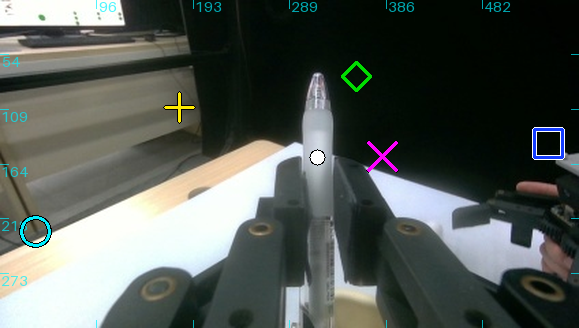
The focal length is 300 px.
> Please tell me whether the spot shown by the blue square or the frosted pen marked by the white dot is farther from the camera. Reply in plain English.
In terms of distance to the camera, between the spot shown by the blue square and the frosted pen marked by the white dot the larger belongs to the spot shown by the blue square.
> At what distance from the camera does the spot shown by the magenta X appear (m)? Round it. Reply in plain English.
The camera is separated from the spot shown by the magenta X by 1.04 m.
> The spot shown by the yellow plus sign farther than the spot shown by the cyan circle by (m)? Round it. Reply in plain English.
Relative to the spot shown by the cyan circle, the spot shown by the yellow plus sign is further back by 0.49 m.
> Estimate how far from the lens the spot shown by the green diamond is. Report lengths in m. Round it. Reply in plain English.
The camera's distance to the spot shown by the green diamond comes out to 1.02 m.
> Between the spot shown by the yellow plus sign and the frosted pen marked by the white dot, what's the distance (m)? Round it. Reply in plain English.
The distance from the spot shown by the yellow plus sign to the frosted pen marked by the white dot is 1.80 m.
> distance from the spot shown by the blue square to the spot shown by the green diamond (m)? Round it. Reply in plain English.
The spot shown by the green diamond lies at a distance from the spot shown by the blue square of about 0.56 m.
